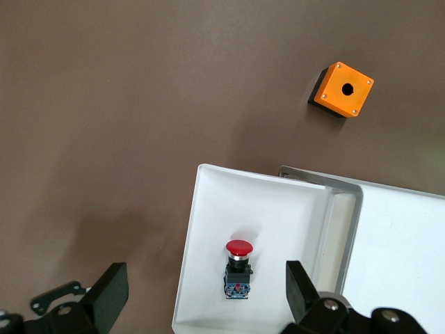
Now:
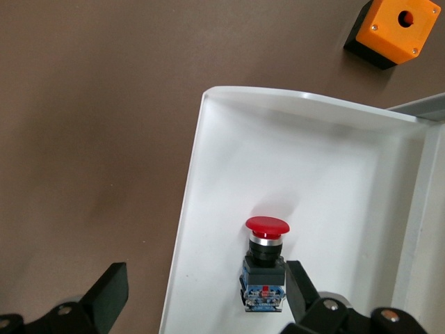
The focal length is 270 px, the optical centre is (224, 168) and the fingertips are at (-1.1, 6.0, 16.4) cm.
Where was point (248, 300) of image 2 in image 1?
[227, 292]
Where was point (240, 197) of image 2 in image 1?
[223, 228]
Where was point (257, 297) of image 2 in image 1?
[233, 290]
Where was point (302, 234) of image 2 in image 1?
[264, 250]
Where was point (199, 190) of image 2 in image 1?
[198, 224]
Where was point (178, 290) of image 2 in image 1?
[185, 285]
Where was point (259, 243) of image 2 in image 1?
[233, 259]
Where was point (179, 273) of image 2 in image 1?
[186, 275]
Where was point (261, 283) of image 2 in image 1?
[235, 282]
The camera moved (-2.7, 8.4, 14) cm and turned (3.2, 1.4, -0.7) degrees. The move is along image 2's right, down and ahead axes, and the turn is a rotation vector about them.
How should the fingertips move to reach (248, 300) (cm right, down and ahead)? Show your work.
Same point in image 1: (227, 292)
Lens distortion: small
Without the rotation = (227, 292) rotated by (-3.2, -1.4, 0.7) degrees = (219, 311)
Parallax in x = 219 - 248 = -29 px
Pixels from centre = 219 - 224 = -5 px
Depth = (focal length × move right - pixels from centre × move ahead) / parallax = (270 × (-2.7) - (-5) × 14) / (-29) = (-729 - (-70)) / (-29) = -659 / (-29) = 22.7 cm
Right of the camera = (x - centre x) × depth / focal length = (248 - 224) × 22.7 / 270 = 2.0 cm
Down from the camera = (y - centre y) × depth / focal length = (300 - 168) × 22.7 / 270 = 11.1 cm
From the fingertips = (right, down, depth) - fingertips = (2.0, 11.1, 22.7) - (-1.1, 6.0, 16.4) = (3.1, 5.1, 6.3) cm
Is that point where the fingertips would close? no
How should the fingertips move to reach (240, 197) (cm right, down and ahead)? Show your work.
Same point in image 1: (223, 228)
Lens distortion: small
Without the rotation = (223, 228) rotated by (-3.2, -1.4, 0.7) degrees = (216, 244)
Parallax in y = 244 - 197 = 47 px
Pixels from centre = 244 - 168 = 76 px
Depth = (focal length × move down - pixels from centre × move ahead) / parallax = (270 × 8.4 - 76 × 14) / 47 = (2268 - 1064) / 47 = 1204 / 47 = 25.6 cm
Right of the camera = (x - centre x) × depth / focal length = (240 - 224) × 25.6 / 270 = 1.5 cm
Down from the camera = (y - centre y) × depth / focal length = (197 - 168) × 25.6 / 270 = 2.7 cm
From the fingertips = (right, down, depth) - fingertips = (1.5, 2.7, 25.6) - (-1.1, 6.0, 16.4) = (2.6, -3.3, 9.2) cm
Is that point where the fingertips would close? no
